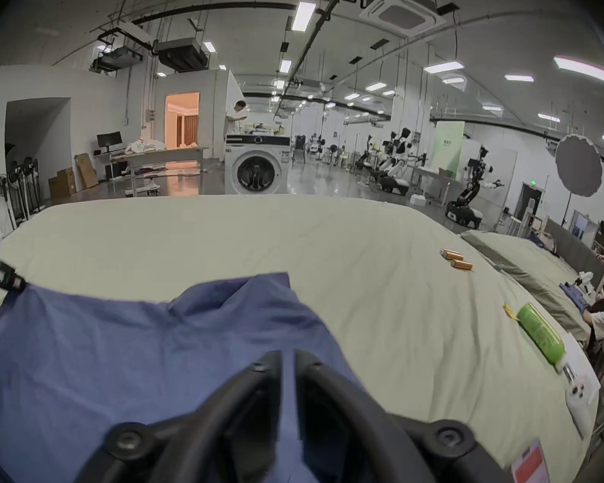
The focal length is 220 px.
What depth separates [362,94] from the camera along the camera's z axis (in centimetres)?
684.7

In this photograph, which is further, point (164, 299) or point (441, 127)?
point (441, 127)

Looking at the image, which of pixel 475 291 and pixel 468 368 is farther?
pixel 475 291

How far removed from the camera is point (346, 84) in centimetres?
686.3

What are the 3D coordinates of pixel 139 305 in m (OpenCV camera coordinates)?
(-0.238, 0.089, 0.247)

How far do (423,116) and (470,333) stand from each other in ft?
24.880

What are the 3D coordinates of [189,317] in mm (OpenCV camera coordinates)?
(-144, 95, 239)

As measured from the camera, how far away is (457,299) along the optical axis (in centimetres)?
35.7

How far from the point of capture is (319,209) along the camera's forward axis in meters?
0.738

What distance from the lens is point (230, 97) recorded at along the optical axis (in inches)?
222.72

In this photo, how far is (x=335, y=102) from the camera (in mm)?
6825

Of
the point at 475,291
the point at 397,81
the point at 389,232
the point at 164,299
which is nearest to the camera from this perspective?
the point at 164,299

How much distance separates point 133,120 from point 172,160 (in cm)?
516.1

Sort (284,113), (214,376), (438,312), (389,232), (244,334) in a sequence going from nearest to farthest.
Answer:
(214,376), (244,334), (438,312), (389,232), (284,113)

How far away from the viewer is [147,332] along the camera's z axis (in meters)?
0.213

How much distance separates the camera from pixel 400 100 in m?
5.502

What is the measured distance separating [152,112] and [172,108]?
2.409 ft

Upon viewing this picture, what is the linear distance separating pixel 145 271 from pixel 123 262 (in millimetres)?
75

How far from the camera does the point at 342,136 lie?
23.968 feet

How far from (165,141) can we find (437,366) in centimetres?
771.2

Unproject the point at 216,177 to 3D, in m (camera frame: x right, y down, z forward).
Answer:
(-1.933, -1.487, 4.566)

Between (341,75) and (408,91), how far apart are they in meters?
3.005

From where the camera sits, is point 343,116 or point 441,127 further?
point 343,116
